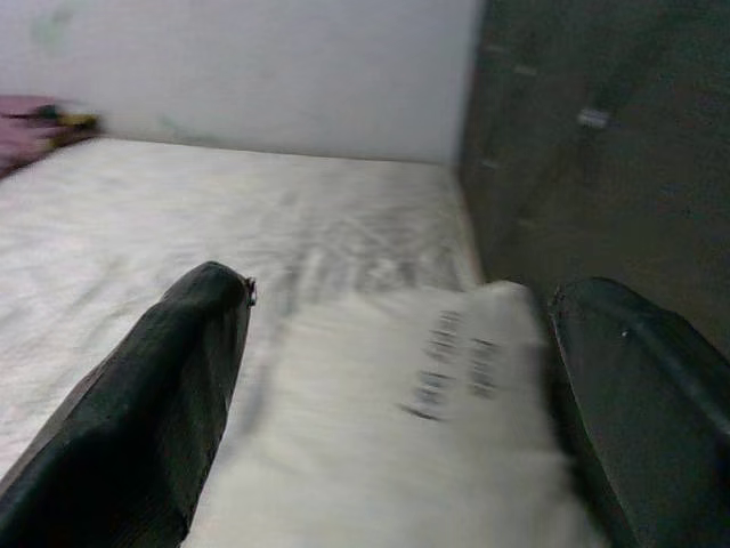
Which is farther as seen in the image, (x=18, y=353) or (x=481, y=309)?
(x=18, y=353)

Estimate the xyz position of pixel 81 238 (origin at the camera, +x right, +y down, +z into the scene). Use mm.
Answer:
(-536, -61, 875)

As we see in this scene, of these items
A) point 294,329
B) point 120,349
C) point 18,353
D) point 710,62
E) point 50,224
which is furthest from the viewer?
point 50,224

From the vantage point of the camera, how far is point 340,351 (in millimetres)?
442

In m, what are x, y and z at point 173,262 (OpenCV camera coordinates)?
(-0.340, -0.015, 0.825)

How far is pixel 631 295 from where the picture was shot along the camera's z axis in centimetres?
8.6

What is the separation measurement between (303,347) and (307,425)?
0.360 feet

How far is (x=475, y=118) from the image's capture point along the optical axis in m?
0.987

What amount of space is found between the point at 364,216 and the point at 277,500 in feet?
2.423

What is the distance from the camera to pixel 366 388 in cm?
39.6

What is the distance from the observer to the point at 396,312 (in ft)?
1.652

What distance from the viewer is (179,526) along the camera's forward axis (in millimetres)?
71

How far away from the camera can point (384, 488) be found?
1.050ft

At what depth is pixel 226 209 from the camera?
998 millimetres

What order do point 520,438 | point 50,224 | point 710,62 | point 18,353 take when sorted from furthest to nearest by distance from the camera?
point 50,224 > point 18,353 > point 520,438 > point 710,62

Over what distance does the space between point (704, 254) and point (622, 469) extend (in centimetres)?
25.5

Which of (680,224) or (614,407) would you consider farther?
(680,224)

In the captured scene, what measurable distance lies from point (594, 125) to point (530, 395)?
25.6cm

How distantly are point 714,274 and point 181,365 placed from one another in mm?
303

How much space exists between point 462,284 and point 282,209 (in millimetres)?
432

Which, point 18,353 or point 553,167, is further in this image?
point 18,353

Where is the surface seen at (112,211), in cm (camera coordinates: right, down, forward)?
(-52.6, -12.2, 96.3)

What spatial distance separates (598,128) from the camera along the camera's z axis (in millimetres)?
423
